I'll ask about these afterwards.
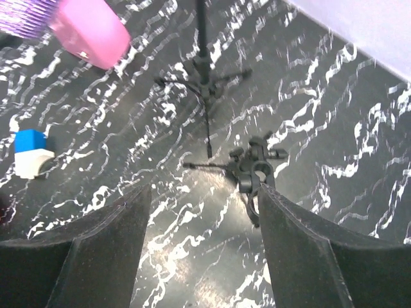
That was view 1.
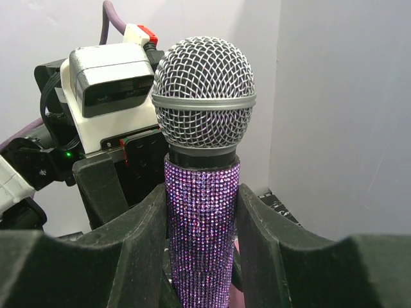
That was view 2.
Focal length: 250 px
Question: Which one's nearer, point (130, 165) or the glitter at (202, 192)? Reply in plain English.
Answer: Measured from the camera, the closer of point (130, 165) and the glitter at (202, 192) is the glitter at (202, 192).

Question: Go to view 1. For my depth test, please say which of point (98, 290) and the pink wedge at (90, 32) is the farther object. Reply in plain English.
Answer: Out of point (98, 290) and the pink wedge at (90, 32), the one further from the camera is the pink wedge at (90, 32).

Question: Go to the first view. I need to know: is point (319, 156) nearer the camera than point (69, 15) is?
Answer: No

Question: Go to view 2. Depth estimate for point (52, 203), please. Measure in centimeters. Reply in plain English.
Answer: The image puts point (52, 203) at a depth of 81.4 centimeters.

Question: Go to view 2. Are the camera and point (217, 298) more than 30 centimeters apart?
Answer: No

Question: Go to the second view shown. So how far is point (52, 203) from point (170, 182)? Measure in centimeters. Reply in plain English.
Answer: The vector from point (52, 203) to point (170, 182) has a length of 85.5 centimeters.

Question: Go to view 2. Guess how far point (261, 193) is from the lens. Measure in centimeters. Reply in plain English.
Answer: The image puts point (261, 193) at a depth of 107.2 centimeters.

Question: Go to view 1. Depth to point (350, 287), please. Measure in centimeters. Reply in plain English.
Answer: The depth of point (350, 287) is 5.8 centimeters.

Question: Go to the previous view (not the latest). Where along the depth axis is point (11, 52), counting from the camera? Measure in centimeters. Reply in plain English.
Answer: The image puts point (11, 52) at a depth of 49.2 centimeters.

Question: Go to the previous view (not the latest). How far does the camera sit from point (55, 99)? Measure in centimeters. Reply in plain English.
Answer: The z-distance from the camera to point (55, 99) is 47.5 centimeters.

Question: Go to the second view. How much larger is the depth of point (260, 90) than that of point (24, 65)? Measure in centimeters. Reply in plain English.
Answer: The camera's distance to point (260, 90) is greater than its distance to point (24, 65) by 22.8 centimeters.

